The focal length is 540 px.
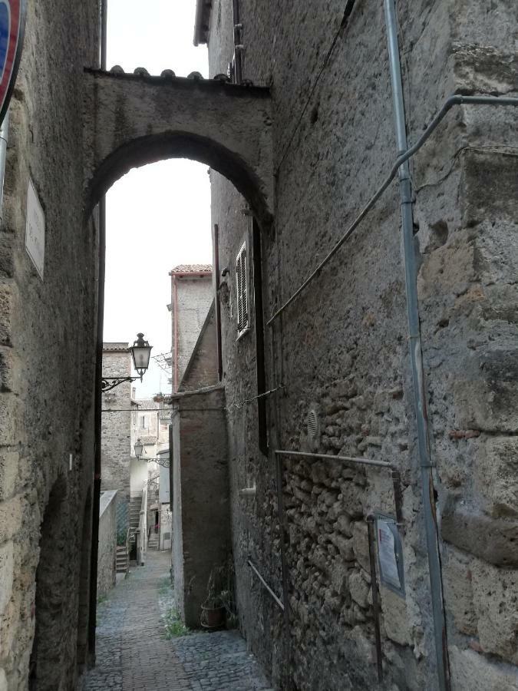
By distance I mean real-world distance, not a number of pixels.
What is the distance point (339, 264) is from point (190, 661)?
570 cm

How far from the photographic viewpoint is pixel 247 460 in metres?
7.21

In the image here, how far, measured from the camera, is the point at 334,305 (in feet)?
12.1

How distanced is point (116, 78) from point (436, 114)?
388cm

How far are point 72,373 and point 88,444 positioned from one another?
2026mm

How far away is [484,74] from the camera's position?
2314mm

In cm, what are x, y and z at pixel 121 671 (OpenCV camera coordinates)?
(-168, 398, 656)

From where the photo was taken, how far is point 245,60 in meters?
6.79

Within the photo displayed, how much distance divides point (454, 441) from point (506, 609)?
64 cm

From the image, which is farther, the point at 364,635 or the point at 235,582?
the point at 235,582

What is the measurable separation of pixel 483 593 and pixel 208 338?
8891 millimetres

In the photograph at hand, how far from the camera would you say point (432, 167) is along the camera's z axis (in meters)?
2.43

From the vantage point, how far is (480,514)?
208 cm

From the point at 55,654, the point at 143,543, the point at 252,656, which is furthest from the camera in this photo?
the point at 143,543

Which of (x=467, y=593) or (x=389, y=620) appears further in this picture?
(x=389, y=620)

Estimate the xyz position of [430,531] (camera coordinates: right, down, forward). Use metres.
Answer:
(0.76, 0.82, 2.36)

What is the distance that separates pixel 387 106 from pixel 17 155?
190 cm

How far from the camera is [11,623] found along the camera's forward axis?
2.26m

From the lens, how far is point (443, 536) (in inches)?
90.6

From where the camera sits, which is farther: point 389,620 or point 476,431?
point 389,620

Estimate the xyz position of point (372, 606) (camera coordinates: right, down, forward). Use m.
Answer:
(0.64, 1.48, 3.04)

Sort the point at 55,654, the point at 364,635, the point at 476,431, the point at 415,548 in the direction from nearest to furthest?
the point at 476,431
the point at 415,548
the point at 364,635
the point at 55,654

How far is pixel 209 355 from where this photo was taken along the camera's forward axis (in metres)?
10.7
